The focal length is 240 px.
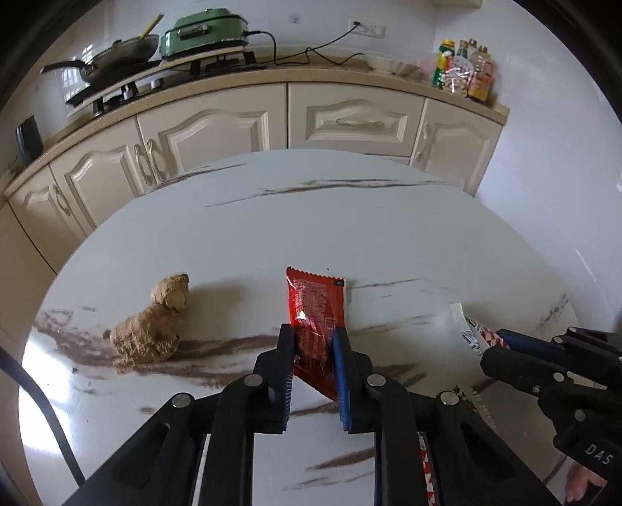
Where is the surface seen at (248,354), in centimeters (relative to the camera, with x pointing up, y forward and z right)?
(-4.5, 13.7, -3.6)

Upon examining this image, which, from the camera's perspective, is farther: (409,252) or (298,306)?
(409,252)

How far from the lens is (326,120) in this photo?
0.600m

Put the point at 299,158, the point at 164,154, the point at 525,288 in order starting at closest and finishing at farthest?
the point at 525,288 < the point at 299,158 < the point at 164,154

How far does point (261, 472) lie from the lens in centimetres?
9.5

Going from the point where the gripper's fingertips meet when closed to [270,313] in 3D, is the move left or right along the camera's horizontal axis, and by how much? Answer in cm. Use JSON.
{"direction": "left", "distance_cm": 2.5}

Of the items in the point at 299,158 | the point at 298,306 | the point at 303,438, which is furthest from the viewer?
the point at 299,158

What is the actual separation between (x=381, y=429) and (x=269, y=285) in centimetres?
12.4

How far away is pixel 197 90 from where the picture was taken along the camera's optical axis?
1.450 ft

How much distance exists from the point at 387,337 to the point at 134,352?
0.161m

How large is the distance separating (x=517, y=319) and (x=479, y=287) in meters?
0.046

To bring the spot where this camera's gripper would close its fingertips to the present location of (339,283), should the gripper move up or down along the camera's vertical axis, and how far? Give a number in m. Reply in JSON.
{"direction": "up", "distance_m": 0.030}

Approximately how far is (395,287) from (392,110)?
2.225ft

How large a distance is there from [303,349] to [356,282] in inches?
2.86

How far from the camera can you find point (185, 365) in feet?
0.423

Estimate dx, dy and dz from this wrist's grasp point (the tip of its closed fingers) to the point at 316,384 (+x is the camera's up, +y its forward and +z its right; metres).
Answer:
(-0.016, -0.021, 0.003)

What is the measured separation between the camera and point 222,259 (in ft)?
0.597

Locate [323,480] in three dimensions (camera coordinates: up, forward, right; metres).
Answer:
(-0.101, 0.093, 0.006)

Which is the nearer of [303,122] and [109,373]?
[109,373]

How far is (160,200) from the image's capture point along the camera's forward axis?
0.771 feet

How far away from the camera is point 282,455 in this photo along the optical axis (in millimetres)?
102

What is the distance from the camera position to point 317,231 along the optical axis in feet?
0.669

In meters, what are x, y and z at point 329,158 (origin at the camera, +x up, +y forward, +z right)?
(0.147, 0.293, 0.023)

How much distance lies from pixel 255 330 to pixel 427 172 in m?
0.886

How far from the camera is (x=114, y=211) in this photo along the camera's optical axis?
61.0cm

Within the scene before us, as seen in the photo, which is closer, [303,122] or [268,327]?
[268,327]

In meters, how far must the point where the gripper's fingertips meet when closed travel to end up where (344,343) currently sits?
0.028
